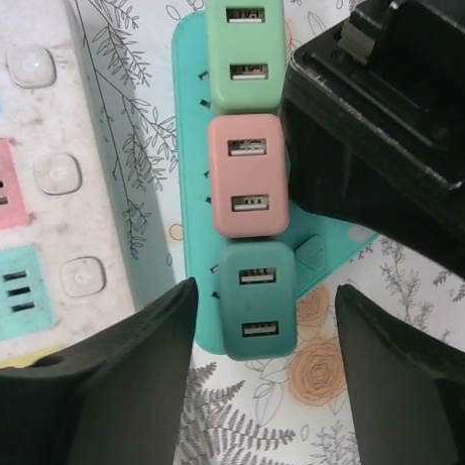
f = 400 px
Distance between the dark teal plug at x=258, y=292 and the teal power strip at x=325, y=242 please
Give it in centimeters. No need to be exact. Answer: 6
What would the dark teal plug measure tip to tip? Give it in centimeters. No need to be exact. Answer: 4
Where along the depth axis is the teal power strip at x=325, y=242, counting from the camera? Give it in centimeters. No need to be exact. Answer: 18
